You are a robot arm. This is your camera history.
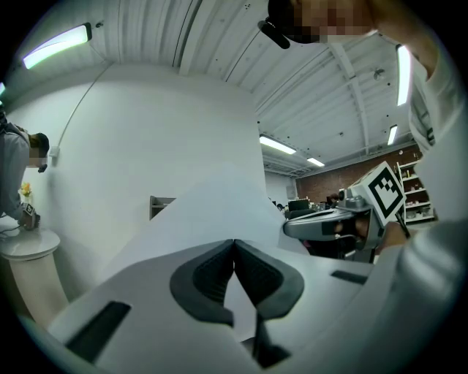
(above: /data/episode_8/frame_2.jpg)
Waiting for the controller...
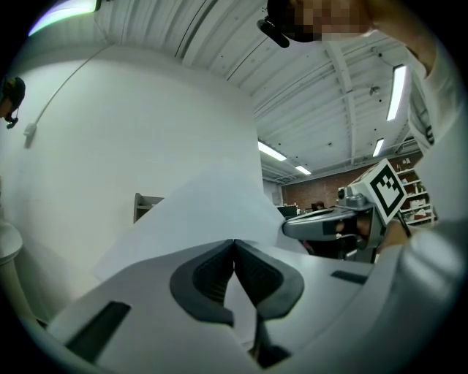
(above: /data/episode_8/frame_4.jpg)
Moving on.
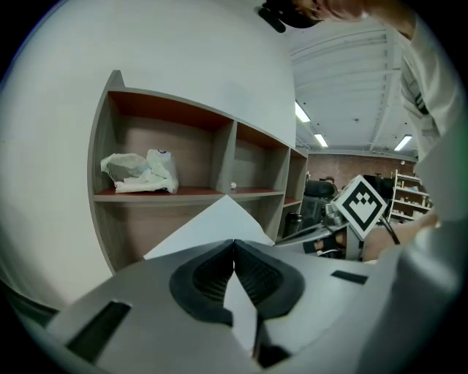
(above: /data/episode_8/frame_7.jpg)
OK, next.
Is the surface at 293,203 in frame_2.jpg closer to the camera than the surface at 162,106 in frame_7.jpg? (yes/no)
no

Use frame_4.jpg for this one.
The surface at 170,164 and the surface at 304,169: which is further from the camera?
the surface at 304,169

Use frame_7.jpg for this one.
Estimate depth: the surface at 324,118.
roughly 2.14 m

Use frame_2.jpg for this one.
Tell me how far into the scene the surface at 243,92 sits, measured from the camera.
roughly 1.29 m

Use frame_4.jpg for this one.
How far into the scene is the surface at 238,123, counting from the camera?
roughly 1.05 m

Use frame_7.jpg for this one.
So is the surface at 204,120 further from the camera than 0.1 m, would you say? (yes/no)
yes

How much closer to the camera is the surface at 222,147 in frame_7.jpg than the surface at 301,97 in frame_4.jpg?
0.98 m

